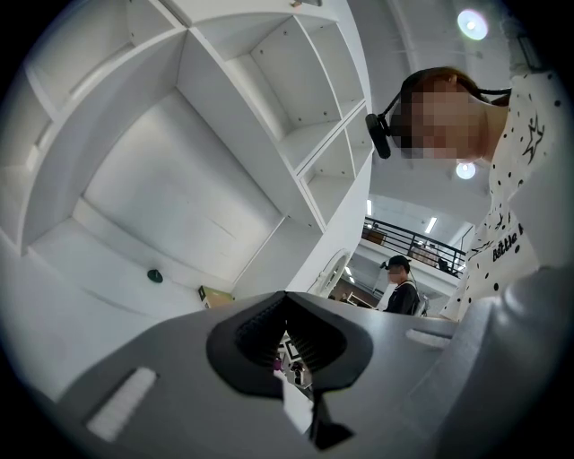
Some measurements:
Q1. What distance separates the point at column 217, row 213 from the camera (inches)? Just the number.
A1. 18.4

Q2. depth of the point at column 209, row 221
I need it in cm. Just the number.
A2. 45.6

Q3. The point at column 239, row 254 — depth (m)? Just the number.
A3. 0.589

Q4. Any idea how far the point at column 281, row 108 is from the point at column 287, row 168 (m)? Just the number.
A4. 0.391

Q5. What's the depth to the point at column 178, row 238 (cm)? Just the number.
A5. 39.1

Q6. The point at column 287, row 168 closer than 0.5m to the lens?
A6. yep

